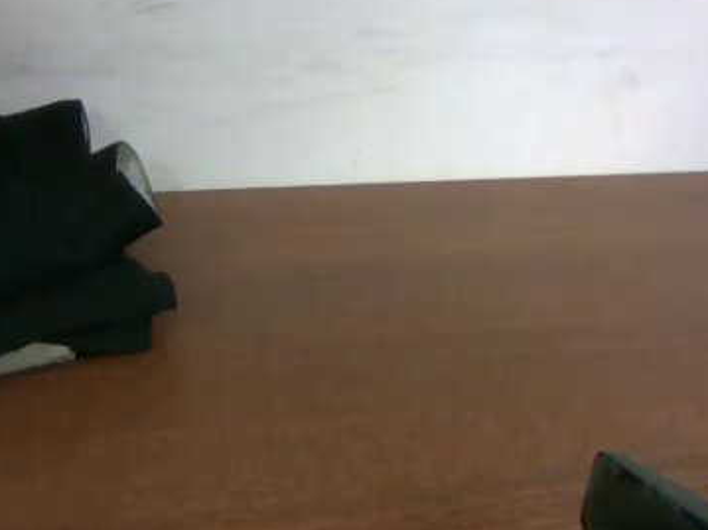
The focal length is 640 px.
Depth of the surface at column 247, row 385 from the viewer?
A: 10 centimeters B: 71 centimeters C: 20 centimeters D: 38 centimeters
D
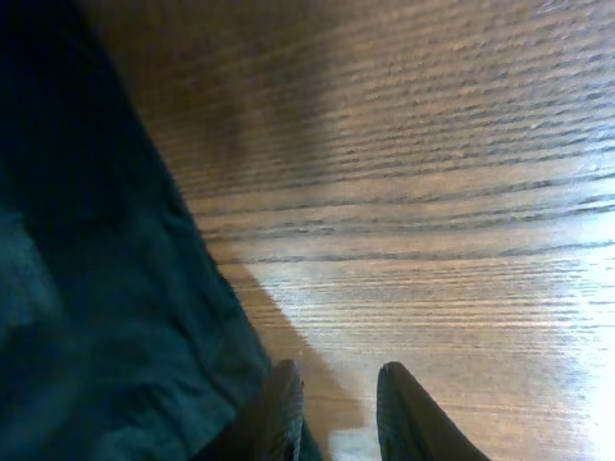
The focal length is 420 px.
Depth of the surface at column 411, row 159 from the viewer?
A: 11 centimeters B: 7 centimeters C: 16 centimeters
A
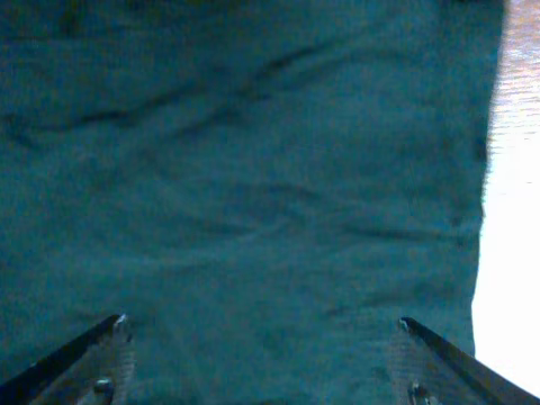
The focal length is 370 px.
Depth of the surface at column 342, row 221 from the viewer?
A: 11 centimeters B: 18 centimeters
B
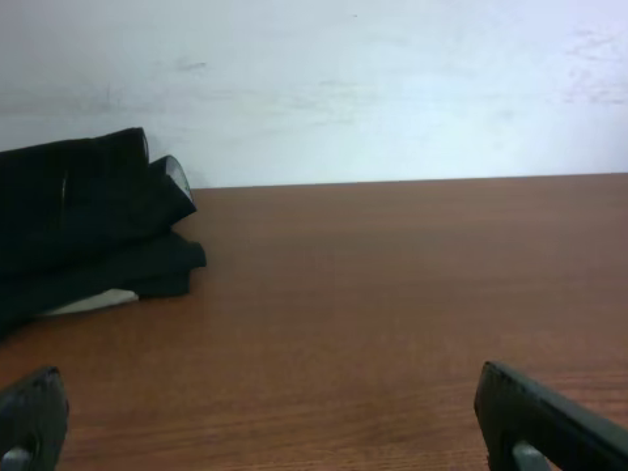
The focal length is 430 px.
Depth of the surface at column 605, row 25 from the viewer?
A: 61 centimeters B: 257 centimeters C: 159 centimeters D: 99 centimeters
A
